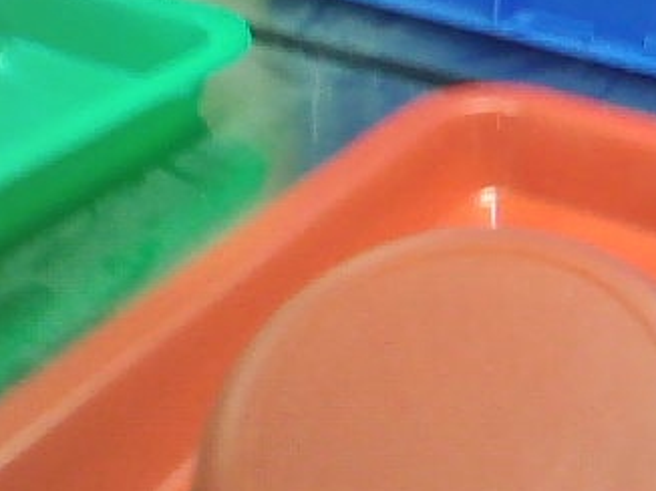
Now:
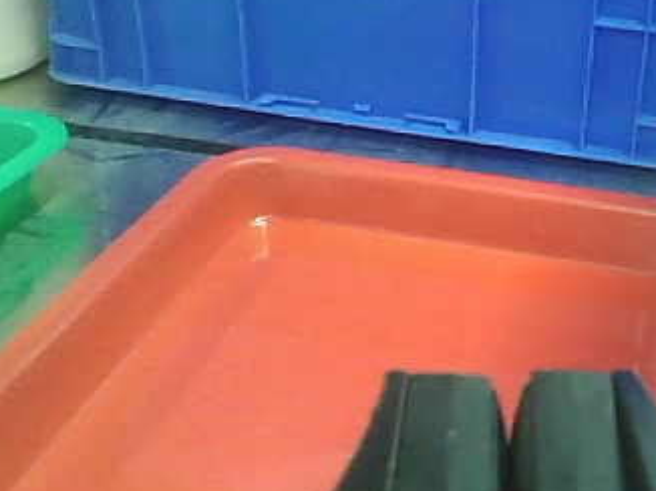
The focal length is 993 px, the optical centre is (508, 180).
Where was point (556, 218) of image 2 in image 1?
out of view
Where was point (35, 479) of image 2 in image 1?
out of view
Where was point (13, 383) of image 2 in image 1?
[24, 453]
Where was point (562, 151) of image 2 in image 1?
out of view
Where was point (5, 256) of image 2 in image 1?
[135, 203]
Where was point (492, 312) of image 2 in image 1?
out of view
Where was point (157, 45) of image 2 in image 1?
out of view
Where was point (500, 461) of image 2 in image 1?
on the gripper
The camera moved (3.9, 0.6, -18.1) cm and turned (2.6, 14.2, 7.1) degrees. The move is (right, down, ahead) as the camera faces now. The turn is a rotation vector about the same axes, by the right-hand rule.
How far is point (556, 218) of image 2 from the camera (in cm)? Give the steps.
Match in image 1: out of view, so can't triangulate
Depth by eye ≈ 46.9 cm
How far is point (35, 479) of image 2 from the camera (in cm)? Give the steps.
Match in image 1: out of view, so can't triangulate
Depth by eye ≈ 34.2 cm
